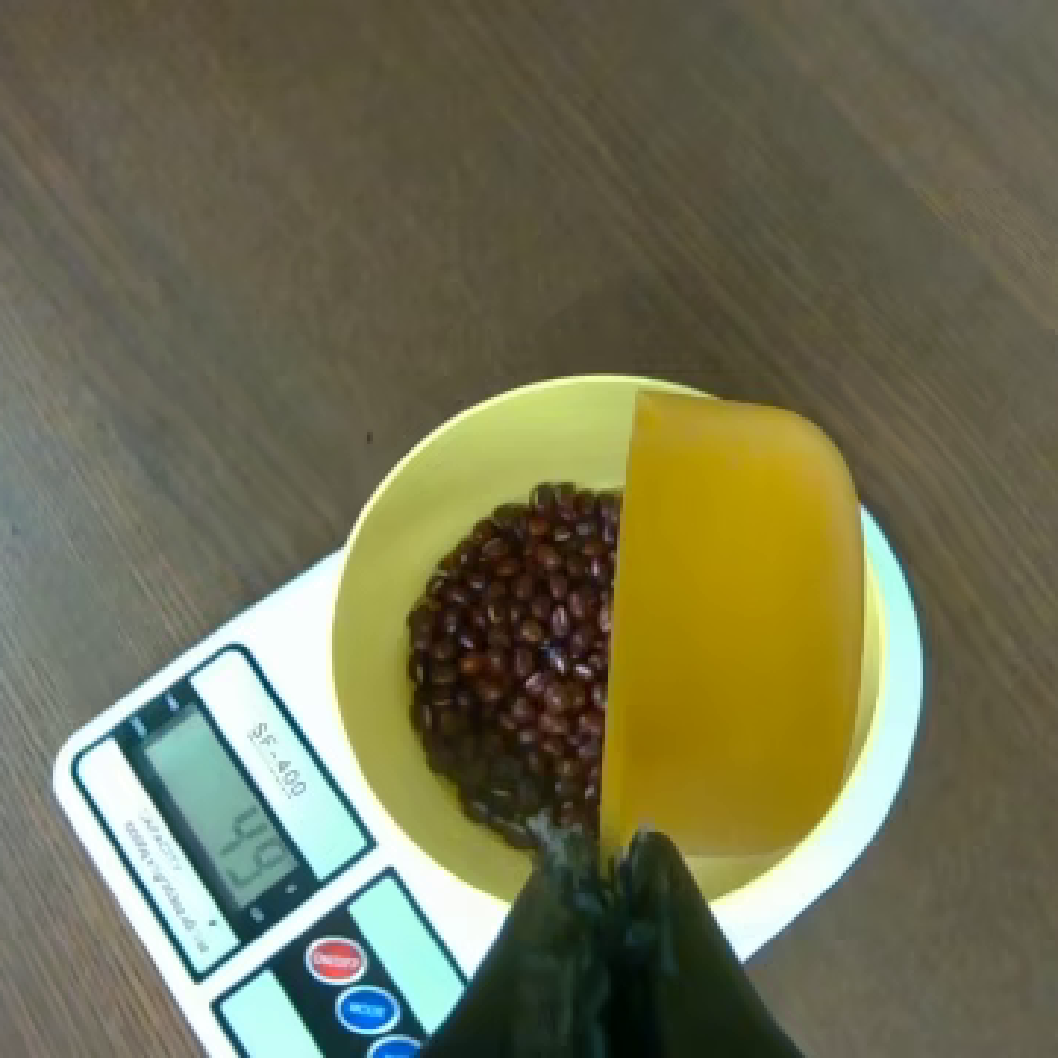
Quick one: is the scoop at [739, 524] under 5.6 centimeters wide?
Yep
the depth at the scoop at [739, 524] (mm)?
114 millimeters
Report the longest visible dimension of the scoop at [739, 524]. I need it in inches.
2.2 inches
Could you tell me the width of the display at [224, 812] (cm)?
1.8 centimeters
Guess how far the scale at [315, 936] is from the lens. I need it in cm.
23.8 centimeters
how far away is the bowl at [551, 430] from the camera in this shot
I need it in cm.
23.1 centimeters
